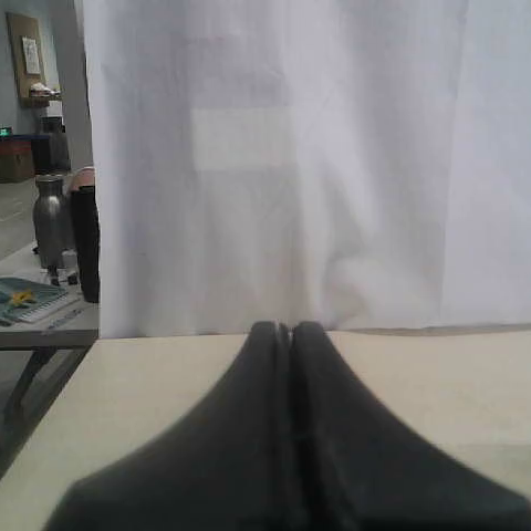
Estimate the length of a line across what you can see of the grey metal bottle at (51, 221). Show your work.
Physical size ~ 17.0 cm
Edges: (46, 176), (57, 265)
Apparent size = sqrt((57 - 46)**2 + (265 - 176)**2) = 90 px
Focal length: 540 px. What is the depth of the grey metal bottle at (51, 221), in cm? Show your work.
Distance from the camera = focal length * physical size / apparent size = 540 * 17.0 / 90 = 102.0 cm
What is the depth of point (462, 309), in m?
0.703
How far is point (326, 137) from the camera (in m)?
0.649
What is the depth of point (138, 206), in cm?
66.4
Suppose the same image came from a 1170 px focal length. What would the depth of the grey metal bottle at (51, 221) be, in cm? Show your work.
Distance from the camera = focal length * physical size / apparent size = 1170 * 17.0 / 90 = 221.0 cm
